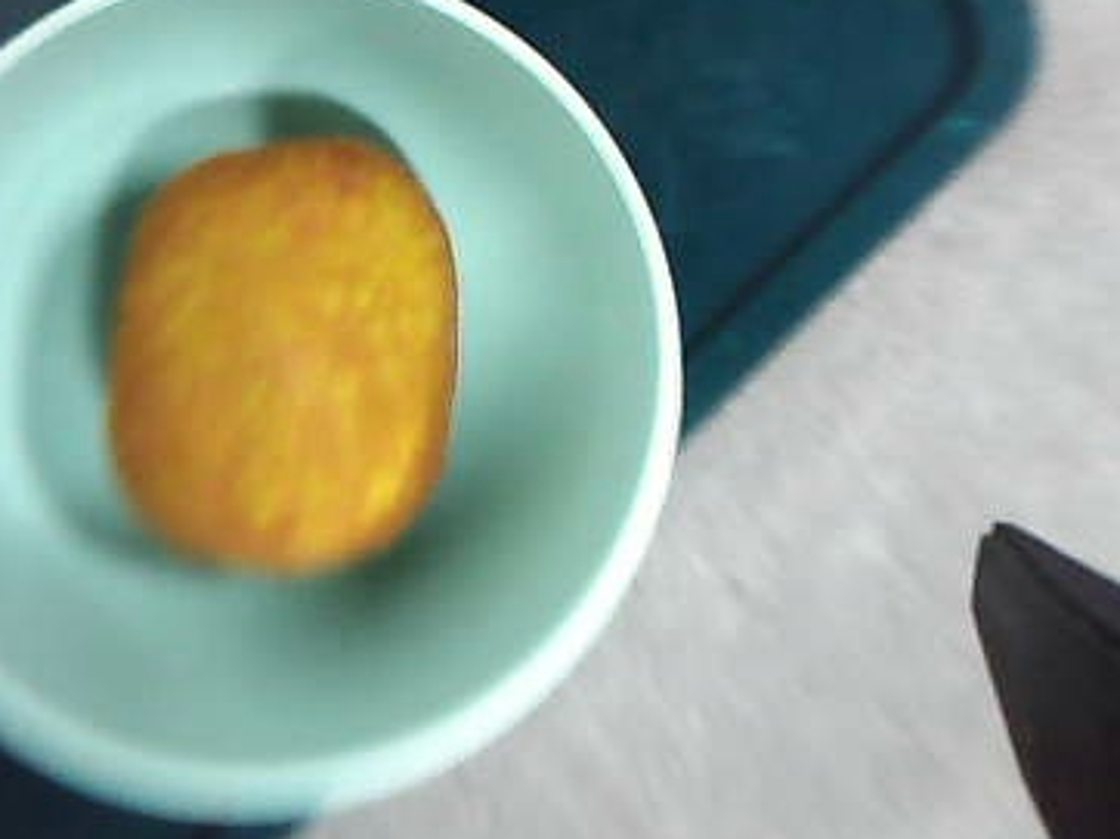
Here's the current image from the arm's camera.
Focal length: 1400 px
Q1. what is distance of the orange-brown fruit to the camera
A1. 0.216 metres.

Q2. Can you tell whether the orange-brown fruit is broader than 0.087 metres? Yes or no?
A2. No.

